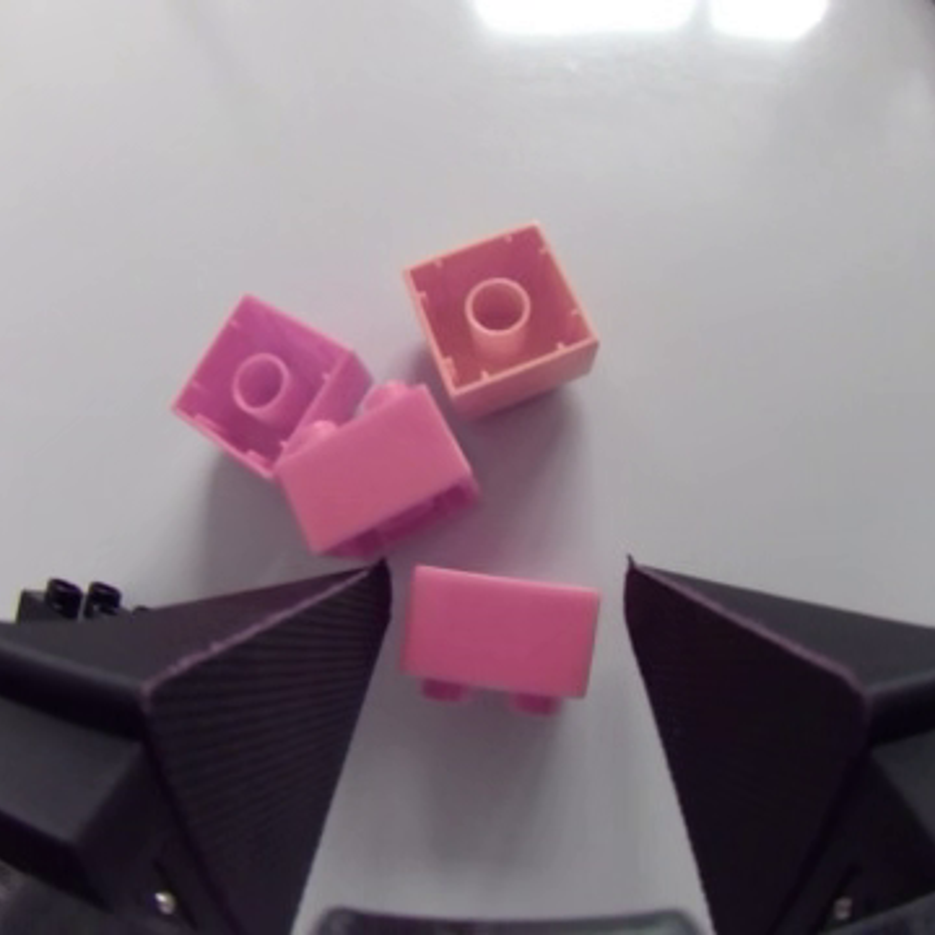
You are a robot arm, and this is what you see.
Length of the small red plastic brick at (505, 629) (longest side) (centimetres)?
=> 3.2 centimetres
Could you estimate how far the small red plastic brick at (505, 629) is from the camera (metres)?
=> 0.093 metres
